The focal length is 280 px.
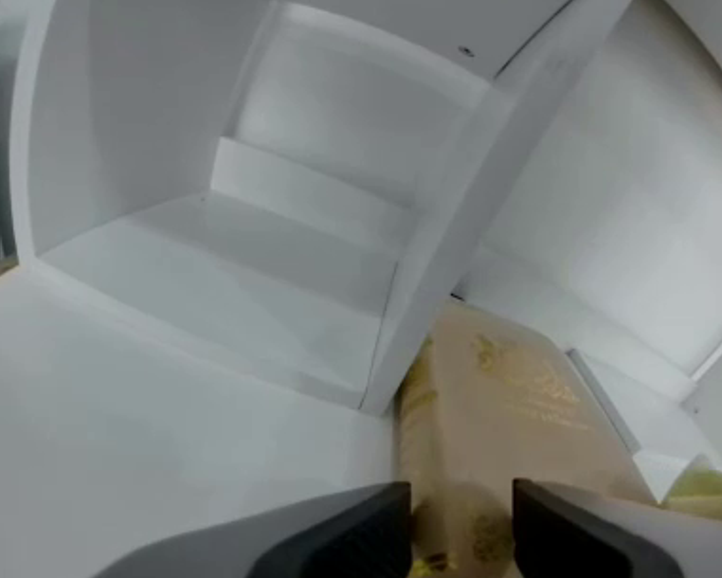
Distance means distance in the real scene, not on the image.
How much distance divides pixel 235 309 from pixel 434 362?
0.138 meters

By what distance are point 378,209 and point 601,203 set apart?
12.13 inches

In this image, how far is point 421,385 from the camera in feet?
0.490

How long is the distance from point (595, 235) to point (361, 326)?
0.364 m

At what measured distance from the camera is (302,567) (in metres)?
0.050

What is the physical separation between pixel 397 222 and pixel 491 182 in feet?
0.856

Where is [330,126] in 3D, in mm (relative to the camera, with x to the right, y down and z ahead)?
(-45, -200, 353)

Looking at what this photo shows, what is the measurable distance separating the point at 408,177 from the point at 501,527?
36.7cm

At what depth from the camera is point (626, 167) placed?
27.9cm

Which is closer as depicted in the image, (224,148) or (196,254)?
(196,254)

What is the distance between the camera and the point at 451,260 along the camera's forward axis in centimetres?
12.1

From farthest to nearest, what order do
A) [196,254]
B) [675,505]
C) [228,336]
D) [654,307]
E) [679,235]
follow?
[654,307] → [679,235] → [196,254] → [228,336] → [675,505]

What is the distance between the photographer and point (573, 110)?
0.274 meters

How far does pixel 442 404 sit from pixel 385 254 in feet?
0.887

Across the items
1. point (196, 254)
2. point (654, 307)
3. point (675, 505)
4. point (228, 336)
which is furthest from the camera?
point (654, 307)

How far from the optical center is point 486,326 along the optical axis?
22.1cm

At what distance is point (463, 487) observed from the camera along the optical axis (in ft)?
0.285

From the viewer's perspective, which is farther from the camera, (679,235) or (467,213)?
(679,235)

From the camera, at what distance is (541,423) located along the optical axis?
128mm

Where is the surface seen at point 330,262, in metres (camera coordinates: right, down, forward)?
(-0.031, -0.027, 0.309)

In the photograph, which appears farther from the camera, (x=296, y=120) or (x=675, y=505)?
(x=296, y=120)

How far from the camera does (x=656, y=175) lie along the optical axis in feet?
0.874

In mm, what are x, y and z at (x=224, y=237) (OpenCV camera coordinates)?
(-131, -50, 283)
